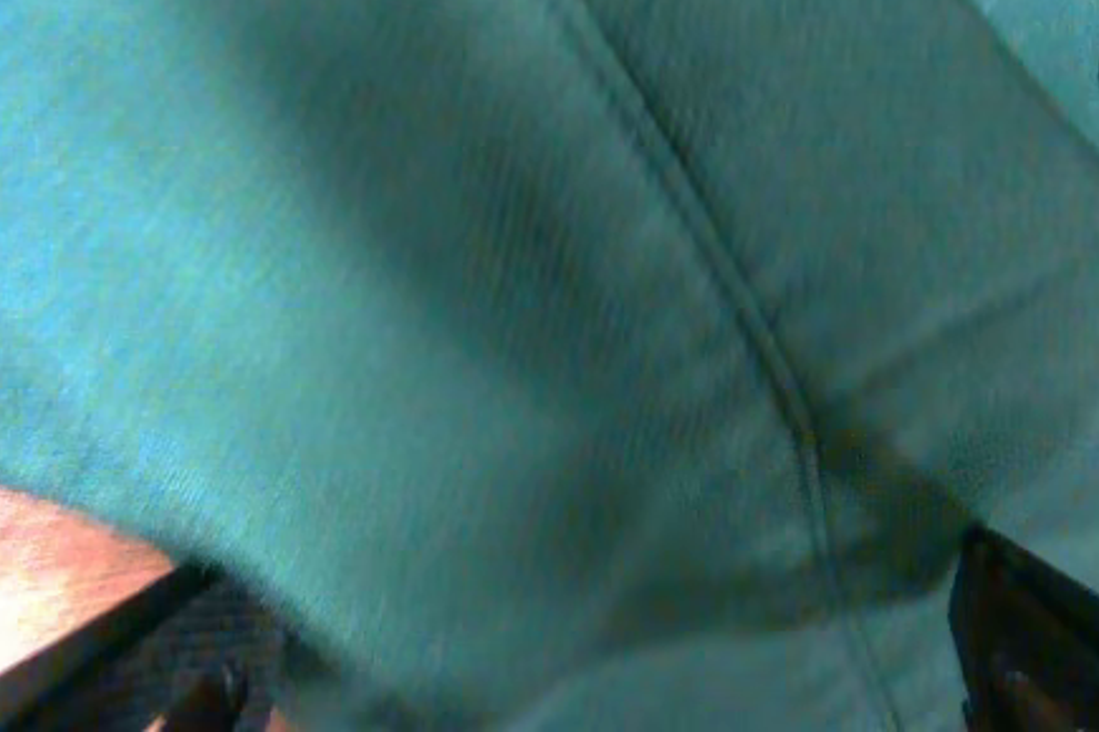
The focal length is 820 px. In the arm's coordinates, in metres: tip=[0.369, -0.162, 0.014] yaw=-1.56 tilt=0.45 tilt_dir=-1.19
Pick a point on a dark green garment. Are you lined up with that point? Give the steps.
Dark green garment: at (481, 225)
Where the gripper would land: (613, 564)
Offset right in the image ≈ -0.014 m
Offset up in the image ≈ 0.042 m
Image right, in the arm's axes = (cos(yaw), sin(yaw)) = (cos(-1.56), sin(-1.56)) = (0.011, -1.000)
Image up, in the arm's axes = (-sin(yaw), cos(yaw)) = (1.000, 0.011)
Move = offset right * image right + offset up * image up = -0.014 * (0.011, -1.000) + 0.042 * (1.000, 0.011) = (0.042, 0.014) m
Target = tip + move = (0.369, -0.162) + (0.042, 0.014) = (0.411, -0.148) m
Length of the move = sqrt(0.042^2 + 0.014^2) = 0.044 m
Lined up (within 0.02 m)? 0.044 >= 0.02, so no
